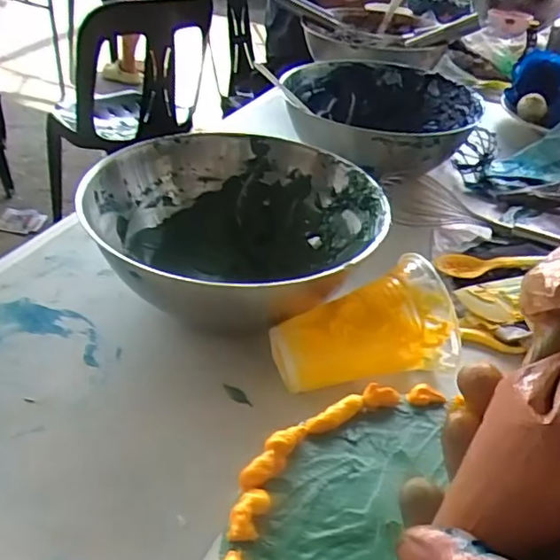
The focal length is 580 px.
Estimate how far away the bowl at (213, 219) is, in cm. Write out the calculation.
Edges: (75, 212), (391, 212)
Actual size ≈ 27.3 cm
Size in pixels = 391 − 75 = 316 px
Distance = focal length × actual size ÷ size in pixels = 580 × 27.3 ÷ 316 = 50.1 cm
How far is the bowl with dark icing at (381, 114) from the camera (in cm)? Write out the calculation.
Edges: (288, 70), (455, 153)
Actual size ≈ 23.3 cm
Size in pixels = √((455 − 288)² + (153 − 70)²) = 186 px
Distance = focal length × actual size ÷ size in pixels = 580 × 23.3 ÷ 186 = 72.7 cm
